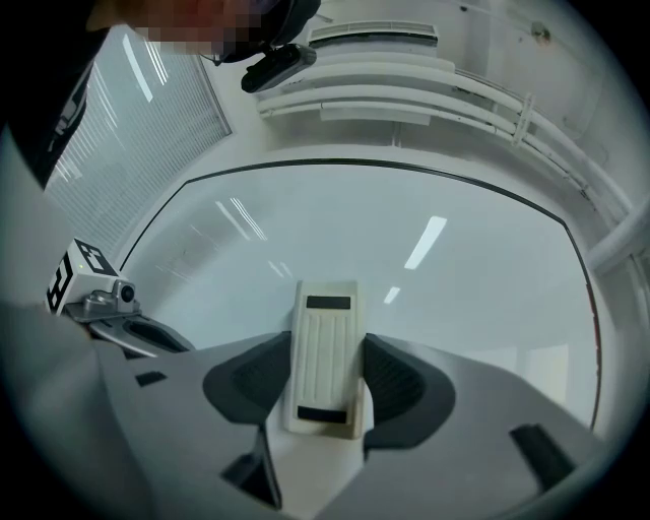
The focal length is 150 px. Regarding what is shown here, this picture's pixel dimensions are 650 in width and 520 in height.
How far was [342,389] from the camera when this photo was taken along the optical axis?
80 mm

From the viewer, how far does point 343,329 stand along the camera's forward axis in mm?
95

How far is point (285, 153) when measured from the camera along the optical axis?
3.540 ft

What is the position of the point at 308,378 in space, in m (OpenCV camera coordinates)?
(-0.012, 0.078, 0.085)

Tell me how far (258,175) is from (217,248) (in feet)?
0.631

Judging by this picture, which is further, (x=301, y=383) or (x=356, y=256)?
(x=356, y=256)

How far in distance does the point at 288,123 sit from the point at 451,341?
6.359 ft

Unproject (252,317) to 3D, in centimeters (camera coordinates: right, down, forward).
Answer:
(-7.8, 6.3, 14.8)

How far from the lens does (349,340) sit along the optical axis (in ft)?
0.304

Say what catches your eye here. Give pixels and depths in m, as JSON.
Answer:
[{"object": "glossy white dark-edged whiteboard", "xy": [428, 264], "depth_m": 0.146}, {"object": "cream ribbed rectangular plastic eraser", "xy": [327, 346], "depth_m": 0.092}]

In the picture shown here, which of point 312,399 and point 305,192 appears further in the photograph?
point 305,192

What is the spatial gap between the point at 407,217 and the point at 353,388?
18.9 cm

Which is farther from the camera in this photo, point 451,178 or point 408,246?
point 451,178

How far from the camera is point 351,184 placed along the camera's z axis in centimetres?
22.7

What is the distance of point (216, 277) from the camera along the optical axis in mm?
184

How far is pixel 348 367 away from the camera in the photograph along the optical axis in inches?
3.39

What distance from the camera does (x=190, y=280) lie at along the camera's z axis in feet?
0.628

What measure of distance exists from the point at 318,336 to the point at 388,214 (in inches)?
6.51
